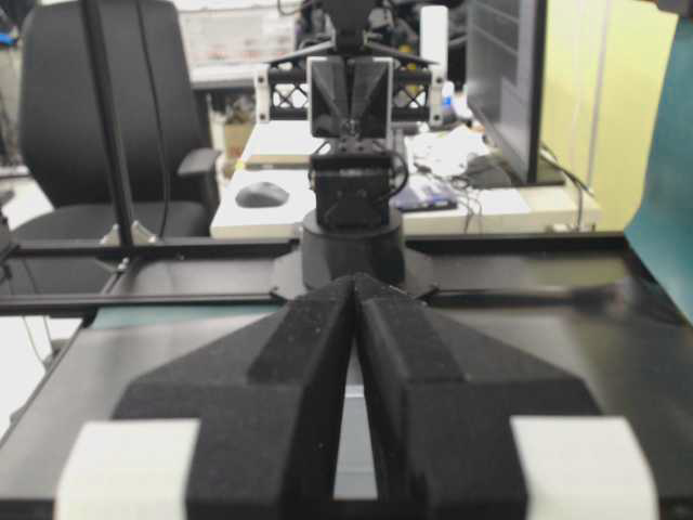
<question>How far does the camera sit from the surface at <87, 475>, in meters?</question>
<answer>0.079m</answer>
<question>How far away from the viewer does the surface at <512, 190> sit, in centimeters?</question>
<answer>123.8cm</answer>
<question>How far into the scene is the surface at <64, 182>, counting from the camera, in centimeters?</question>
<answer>169.1cm</answer>
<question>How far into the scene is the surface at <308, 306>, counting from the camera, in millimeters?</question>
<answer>128mm</answer>
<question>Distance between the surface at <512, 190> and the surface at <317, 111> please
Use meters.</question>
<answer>0.672m</answer>
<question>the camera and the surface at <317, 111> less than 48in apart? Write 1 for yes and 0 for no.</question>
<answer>1</answer>
